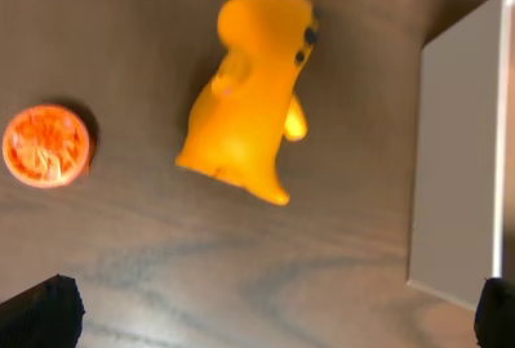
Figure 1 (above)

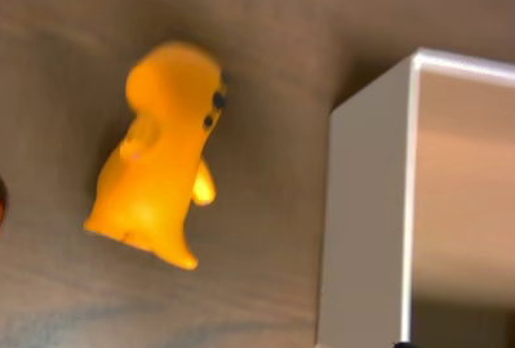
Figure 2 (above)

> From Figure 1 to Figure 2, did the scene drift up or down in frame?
down
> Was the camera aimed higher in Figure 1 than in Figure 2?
no
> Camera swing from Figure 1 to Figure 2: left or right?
right
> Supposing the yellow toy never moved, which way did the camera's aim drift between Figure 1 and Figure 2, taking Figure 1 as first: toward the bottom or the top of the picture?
the top
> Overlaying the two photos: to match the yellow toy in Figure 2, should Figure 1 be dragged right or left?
left
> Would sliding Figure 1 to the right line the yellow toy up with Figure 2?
no
